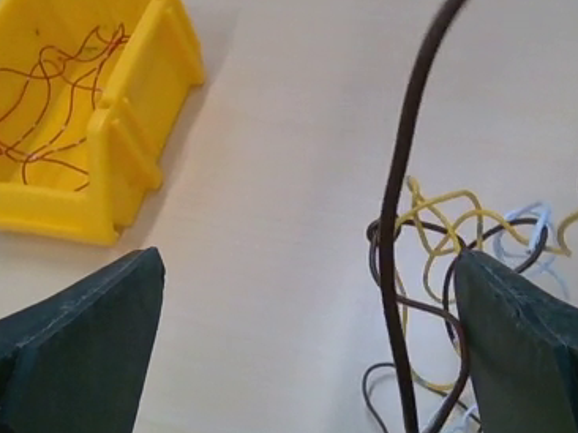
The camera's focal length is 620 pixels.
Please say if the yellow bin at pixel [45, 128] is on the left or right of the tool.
left
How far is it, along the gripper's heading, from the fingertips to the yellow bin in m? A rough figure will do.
roughly 0.22 m
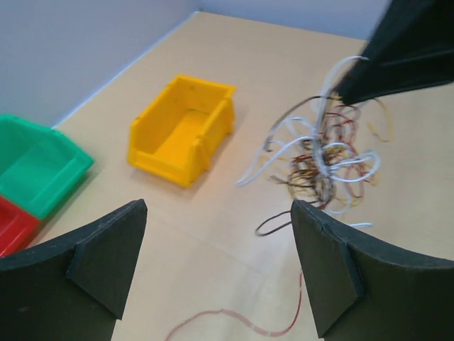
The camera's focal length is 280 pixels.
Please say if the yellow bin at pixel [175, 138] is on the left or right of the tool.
left
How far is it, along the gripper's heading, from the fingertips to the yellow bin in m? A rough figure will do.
roughly 0.29 m
